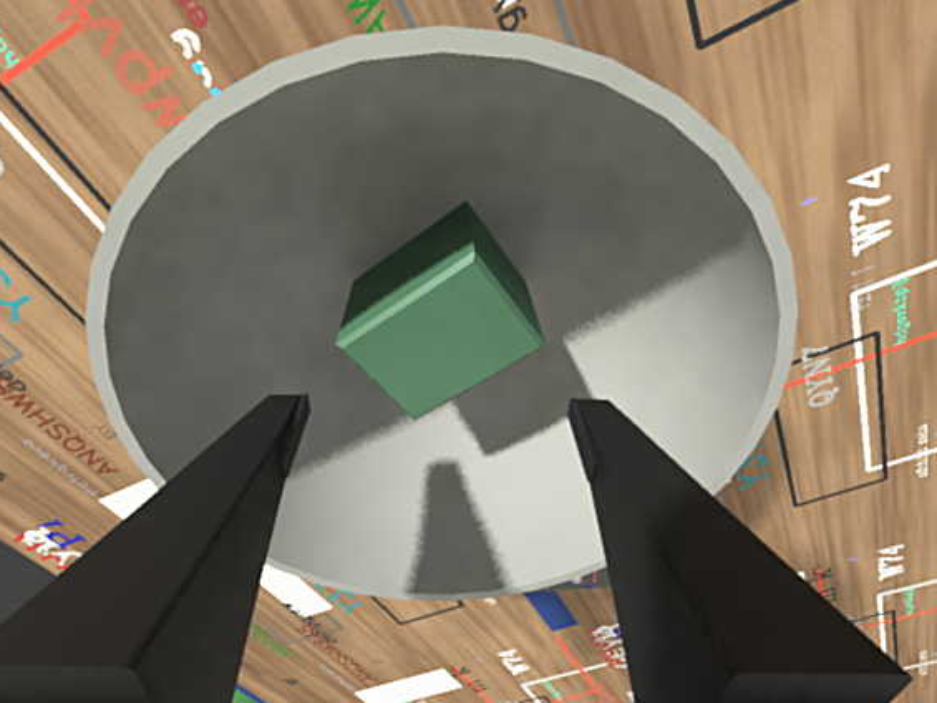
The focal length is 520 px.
### Work out how far the gripper fingertips are from point (742, 516). Round it.
Approximately 6 inches

### The bowl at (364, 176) sits on which side of the fingers, left or right?
Left

### How far should the end effector advance along its axis to be level with point (14, 493)? Round it.
Approximately 2 inches

### can u tell if point (257, 183) is left or right of gripper
Left

